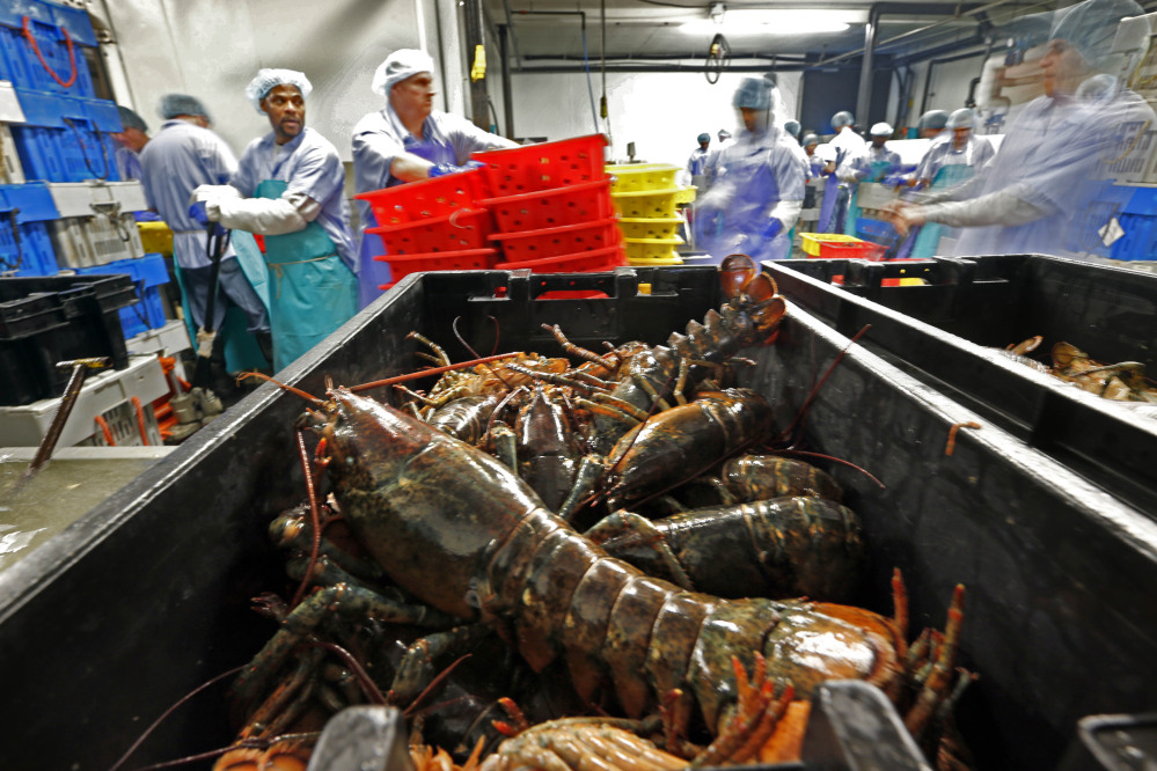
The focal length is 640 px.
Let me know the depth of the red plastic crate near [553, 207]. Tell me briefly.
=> 2.20 m from the camera.
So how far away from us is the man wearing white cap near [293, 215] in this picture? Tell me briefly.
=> Roughly 2.93 m.
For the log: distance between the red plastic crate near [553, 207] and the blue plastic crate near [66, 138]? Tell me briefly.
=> Around 2.68 m, point to point.
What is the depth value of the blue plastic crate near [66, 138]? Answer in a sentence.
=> I'd estimate 3.15 m.
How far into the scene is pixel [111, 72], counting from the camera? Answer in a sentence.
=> It's roughly 4.10 m from the lens.
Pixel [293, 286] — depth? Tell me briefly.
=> Roughly 3.15 m from the viewpoint.
